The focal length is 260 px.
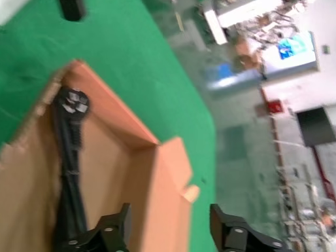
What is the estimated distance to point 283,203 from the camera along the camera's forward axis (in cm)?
476.4

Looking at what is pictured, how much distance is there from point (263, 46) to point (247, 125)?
5.815 ft

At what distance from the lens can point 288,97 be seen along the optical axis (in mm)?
5905

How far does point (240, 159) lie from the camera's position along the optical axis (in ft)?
11.982

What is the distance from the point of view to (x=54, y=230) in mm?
268

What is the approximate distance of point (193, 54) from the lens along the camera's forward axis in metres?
3.460

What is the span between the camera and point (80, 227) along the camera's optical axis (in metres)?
0.251

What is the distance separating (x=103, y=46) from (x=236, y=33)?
16.323ft

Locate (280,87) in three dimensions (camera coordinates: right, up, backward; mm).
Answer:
(2531, 867, -5745)

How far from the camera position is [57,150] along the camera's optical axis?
0.297 metres

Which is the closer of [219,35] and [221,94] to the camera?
[221,94]

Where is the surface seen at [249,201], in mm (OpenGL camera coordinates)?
(1082, -999, -3437)

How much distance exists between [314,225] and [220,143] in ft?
8.247

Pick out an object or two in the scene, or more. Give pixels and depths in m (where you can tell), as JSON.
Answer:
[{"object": "cord", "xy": [72, 151]}, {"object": "box", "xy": [117, 178], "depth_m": 0.377}]

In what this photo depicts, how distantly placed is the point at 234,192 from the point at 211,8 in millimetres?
2650

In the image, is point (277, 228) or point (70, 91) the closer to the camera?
point (70, 91)

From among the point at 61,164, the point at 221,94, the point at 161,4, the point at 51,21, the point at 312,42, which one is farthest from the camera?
the point at 312,42

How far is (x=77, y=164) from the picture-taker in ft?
0.921
